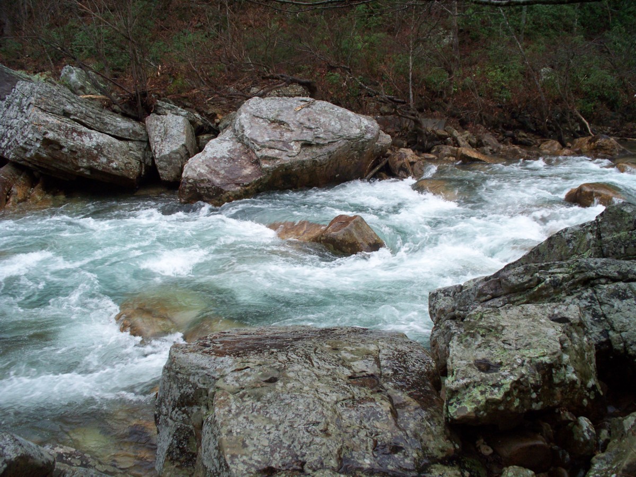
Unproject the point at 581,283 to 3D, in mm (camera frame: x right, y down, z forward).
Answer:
(1776, 302, 3164)

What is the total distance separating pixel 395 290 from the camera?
5664mm

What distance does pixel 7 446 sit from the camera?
2301 millimetres

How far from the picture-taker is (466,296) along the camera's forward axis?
3.72 m

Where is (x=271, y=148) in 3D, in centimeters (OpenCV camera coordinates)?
(-96, -183, 955)

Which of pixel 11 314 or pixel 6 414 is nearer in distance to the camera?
pixel 6 414

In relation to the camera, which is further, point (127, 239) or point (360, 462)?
point (127, 239)

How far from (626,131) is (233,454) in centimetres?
1571

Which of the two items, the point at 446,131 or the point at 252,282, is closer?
the point at 252,282

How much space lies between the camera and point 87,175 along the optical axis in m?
9.77

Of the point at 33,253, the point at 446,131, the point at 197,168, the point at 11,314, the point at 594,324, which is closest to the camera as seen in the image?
the point at 594,324

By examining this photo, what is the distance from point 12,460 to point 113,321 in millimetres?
2927

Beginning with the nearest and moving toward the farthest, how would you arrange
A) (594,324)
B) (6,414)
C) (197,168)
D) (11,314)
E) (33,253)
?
(594,324) → (6,414) → (11,314) → (33,253) → (197,168)

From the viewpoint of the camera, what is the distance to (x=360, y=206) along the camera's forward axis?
9.19 meters

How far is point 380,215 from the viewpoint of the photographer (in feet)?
28.4

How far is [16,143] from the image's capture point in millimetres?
9156

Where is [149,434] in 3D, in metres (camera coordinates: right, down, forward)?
(-1.21, 1.41, 3.36)

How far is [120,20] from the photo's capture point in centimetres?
1184

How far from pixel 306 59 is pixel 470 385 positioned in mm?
14095

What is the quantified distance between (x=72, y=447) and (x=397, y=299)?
11.3 feet

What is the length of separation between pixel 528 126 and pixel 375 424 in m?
14.4

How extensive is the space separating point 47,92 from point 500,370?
1024 cm

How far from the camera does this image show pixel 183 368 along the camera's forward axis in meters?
2.82
